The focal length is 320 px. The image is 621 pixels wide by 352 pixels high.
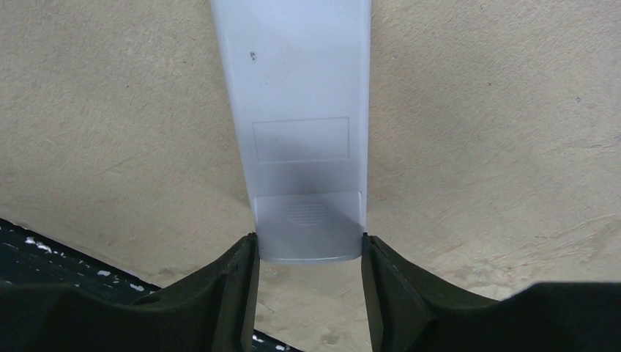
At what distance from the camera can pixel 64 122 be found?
0.14 m

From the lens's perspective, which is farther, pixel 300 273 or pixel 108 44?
pixel 300 273

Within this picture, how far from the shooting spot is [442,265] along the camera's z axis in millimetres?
190

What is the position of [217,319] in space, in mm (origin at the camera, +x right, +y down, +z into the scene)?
(-23, 33, 75)

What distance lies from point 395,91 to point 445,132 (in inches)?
1.26

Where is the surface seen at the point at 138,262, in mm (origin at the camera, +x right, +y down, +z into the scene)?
(-105, 48, 186)

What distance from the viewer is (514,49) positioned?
12.8 cm

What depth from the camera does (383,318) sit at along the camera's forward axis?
96mm

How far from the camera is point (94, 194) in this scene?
161 millimetres

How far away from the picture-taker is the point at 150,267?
0.618 ft

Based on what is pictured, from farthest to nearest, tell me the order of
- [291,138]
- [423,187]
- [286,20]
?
[423,187] > [291,138] > [286,20]

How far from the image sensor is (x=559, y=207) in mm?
169

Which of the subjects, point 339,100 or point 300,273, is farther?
point 300,273

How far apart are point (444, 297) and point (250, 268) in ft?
0.22

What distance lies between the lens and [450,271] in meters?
0.19

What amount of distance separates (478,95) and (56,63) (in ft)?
0.58

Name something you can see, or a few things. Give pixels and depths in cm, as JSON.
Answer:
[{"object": "remote control", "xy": [300, 110], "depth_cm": 11.9}, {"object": "battery cover", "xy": [307, 223], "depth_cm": 14.2}]

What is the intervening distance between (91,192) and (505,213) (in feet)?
0.71
